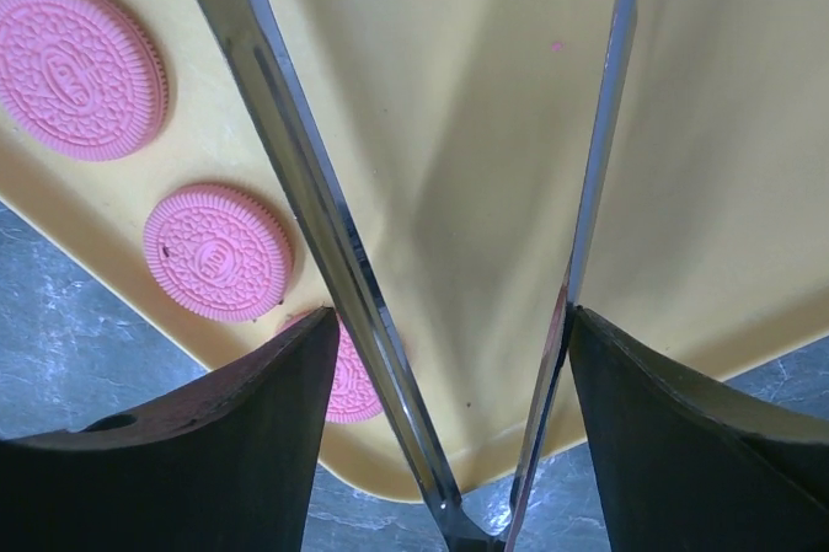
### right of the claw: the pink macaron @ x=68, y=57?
No.

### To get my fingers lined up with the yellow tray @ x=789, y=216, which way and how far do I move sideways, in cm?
My estimate is 9 centimeters right.

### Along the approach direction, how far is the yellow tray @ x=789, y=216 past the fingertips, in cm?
Around 2 centimeters forward.

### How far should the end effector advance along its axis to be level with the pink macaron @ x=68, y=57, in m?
0.04 meters.

